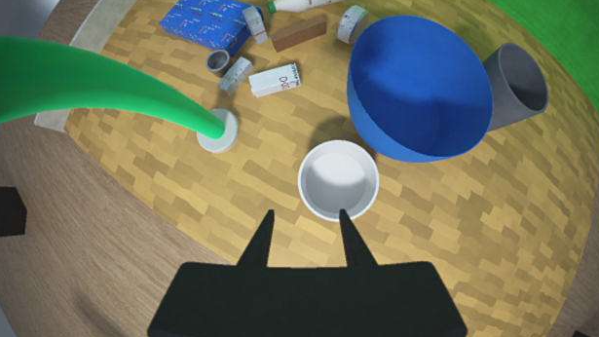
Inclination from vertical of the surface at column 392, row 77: 90°
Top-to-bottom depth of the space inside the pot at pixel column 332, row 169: 7 cm
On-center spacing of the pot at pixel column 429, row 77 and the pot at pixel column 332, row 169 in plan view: 19 cm
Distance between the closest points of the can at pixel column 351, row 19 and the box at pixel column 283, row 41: 3 cm
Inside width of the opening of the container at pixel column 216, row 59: 5 cm
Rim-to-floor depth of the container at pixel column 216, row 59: 3 cm
